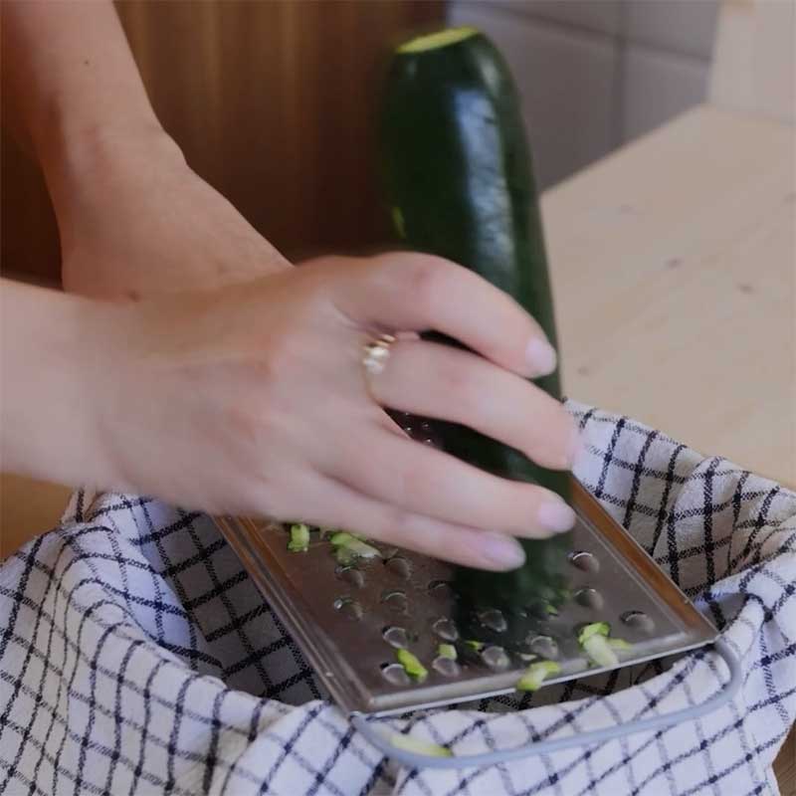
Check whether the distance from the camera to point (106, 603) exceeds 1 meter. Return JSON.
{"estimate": false}
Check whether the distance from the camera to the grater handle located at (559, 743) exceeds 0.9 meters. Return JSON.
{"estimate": false}
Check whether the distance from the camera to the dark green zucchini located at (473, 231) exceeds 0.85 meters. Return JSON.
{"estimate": false}
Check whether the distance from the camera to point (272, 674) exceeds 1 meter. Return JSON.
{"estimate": false}
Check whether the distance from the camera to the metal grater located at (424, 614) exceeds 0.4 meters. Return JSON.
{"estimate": true}
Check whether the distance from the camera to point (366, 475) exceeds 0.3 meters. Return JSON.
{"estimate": true}
